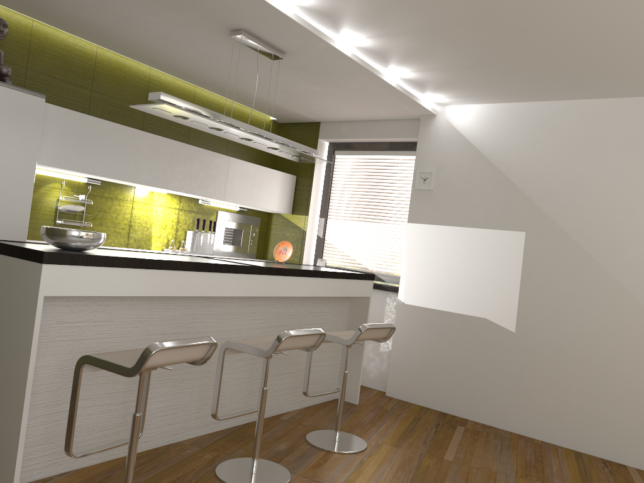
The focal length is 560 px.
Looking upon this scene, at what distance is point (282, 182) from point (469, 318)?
245cm

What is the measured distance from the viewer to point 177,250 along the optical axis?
16.9 ft

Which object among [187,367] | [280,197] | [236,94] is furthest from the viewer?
[280,197]

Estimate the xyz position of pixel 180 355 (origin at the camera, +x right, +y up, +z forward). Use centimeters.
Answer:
(-60, -48, 234)

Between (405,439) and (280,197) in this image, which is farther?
(280,197)

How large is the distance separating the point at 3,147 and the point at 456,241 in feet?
11.8

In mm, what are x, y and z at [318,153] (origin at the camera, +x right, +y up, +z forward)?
(-28, 706, 4488)

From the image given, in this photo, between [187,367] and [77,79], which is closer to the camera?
[187,367]

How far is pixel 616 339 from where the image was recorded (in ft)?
13.8

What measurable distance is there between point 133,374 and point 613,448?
3.66 m

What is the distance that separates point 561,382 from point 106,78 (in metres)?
4.41

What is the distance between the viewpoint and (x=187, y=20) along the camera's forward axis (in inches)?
143

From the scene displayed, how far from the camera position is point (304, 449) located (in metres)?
3.59

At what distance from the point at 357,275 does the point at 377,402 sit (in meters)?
1.22

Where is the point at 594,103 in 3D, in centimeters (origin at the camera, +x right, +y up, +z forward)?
(217, 110, 443)

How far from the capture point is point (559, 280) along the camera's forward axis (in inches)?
176

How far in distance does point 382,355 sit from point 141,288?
3.11 meters

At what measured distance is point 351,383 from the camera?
4862 millimetres

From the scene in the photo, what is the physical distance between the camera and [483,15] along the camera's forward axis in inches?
127

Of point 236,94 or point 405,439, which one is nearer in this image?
point 405,439

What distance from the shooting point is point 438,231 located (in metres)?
5.09

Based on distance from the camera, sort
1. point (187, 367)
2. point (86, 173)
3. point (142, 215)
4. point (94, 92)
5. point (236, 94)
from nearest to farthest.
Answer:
point (187, 367), point (86, 173), point (94, 92), point (142, 215), point (236, 94)

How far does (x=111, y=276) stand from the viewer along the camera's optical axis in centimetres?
272
